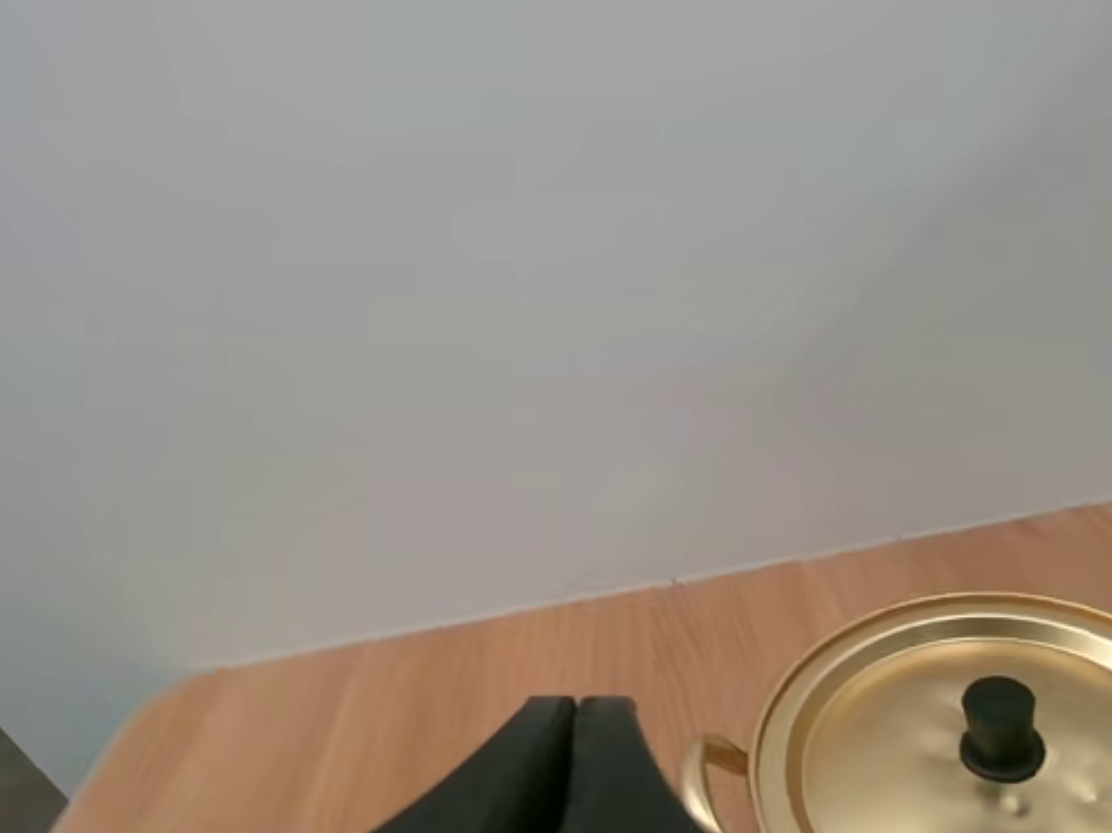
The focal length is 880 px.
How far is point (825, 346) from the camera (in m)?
0.460
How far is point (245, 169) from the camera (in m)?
0.393
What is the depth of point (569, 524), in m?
0.510
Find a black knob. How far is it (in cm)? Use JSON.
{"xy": [1000, 746], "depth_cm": 28.2}
